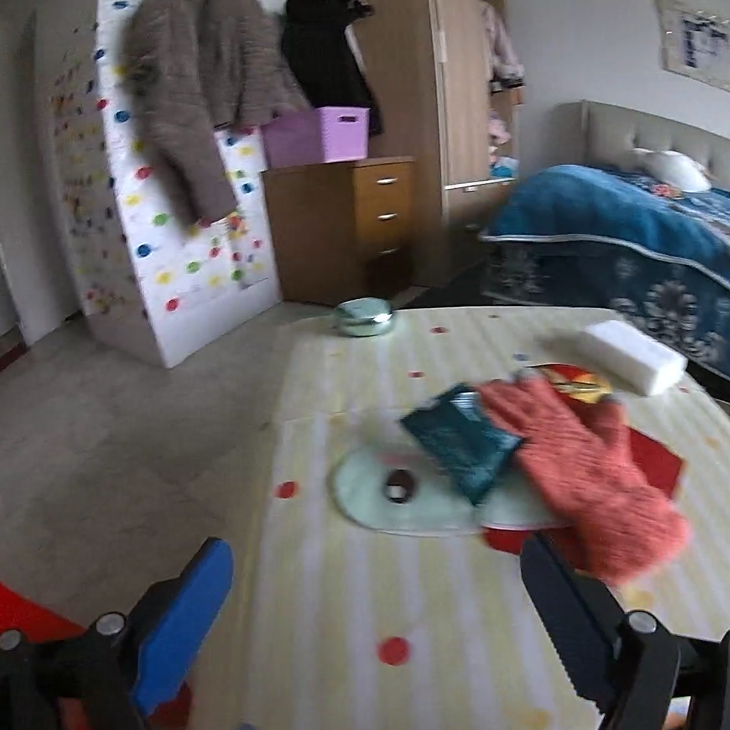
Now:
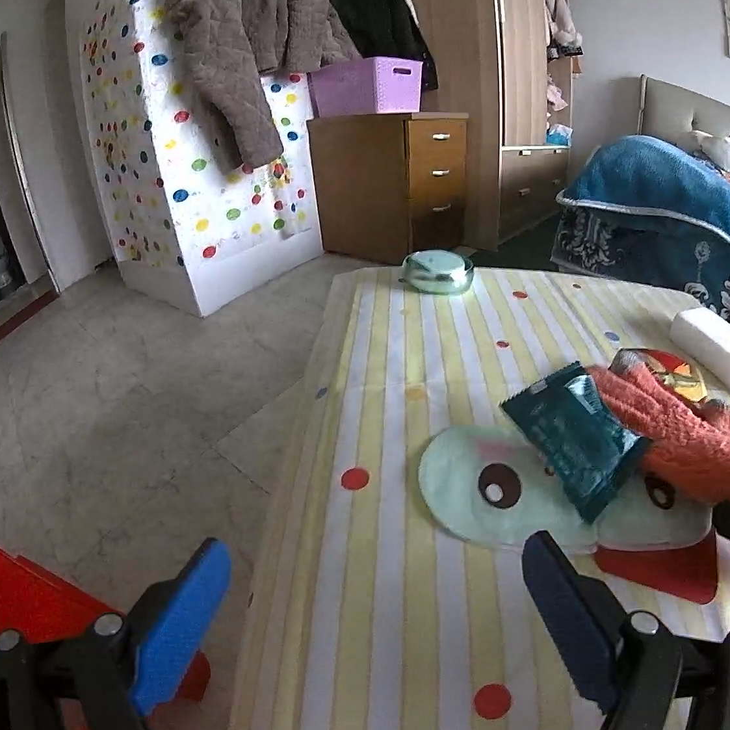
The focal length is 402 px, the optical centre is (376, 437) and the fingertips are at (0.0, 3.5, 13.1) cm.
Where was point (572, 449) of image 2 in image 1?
[459, 452]
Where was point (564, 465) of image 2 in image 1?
[455, 465]
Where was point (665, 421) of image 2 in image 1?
[540, 423]
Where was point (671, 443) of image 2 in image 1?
[540, 440]
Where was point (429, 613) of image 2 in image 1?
[342, 587]
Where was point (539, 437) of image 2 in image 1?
[431, 444]
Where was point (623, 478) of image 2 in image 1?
[501, 471]
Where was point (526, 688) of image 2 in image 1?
[423, 640]
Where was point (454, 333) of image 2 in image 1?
[375, 368]
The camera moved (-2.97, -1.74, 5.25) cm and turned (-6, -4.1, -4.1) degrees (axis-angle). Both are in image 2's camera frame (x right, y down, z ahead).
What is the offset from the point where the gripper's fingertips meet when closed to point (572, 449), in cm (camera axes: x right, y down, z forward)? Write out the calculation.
In image 1: (459, 452)
Lens distortion: too large to triangulate
Estimated depth ≈ 18.0 cm
Right of the camera ≈ 9.6 cm
Down from the camera ≈ 0.6 cm
Offset = (right, down, depth) − fingertips = (9.6, 0.6, 18.0) − (0.0, 3.5, 13.1) = (9.6, -2.9, 4.9) cm
Is that point where the fingertips would close? no
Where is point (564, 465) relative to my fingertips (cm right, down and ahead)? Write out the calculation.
In image 1: (455, 465)
Lens distortion: too large to triangulate
Estimated depth ≈ 18.0 cm
Right of the camera ≈ 9.2 cm
Down from the camera ≈ 1.4 cm
Offset = (right, down, depth) − fingertips = (9.2, 1.4, 18.0) − (0.0, 3.5, 13.1) = (9.2, -2.1, 4.9) cm
Is that point where the fingertips would close? no
